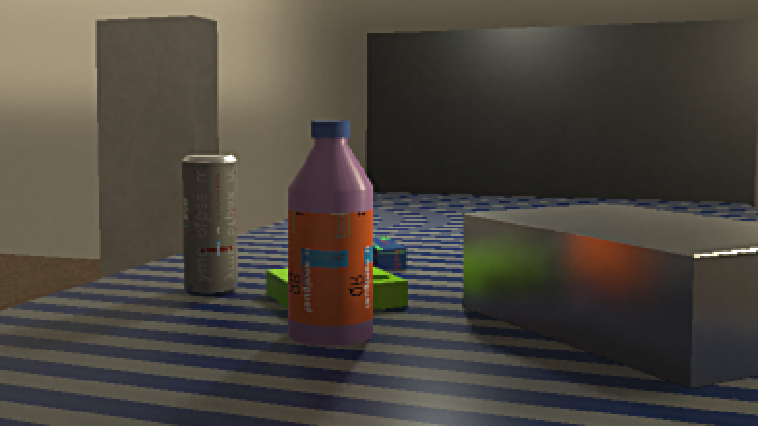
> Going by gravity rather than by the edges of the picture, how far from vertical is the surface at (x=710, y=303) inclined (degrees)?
Roughly 0 degrees
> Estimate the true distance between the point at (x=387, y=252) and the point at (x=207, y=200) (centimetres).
Roughly 24 cm
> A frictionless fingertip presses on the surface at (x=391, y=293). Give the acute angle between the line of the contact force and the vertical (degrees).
Roughly 89 degrees
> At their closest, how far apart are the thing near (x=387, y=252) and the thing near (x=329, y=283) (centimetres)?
Roughly 24 cm
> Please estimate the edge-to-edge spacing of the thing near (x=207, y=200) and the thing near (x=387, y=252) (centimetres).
Roughly 18 cm
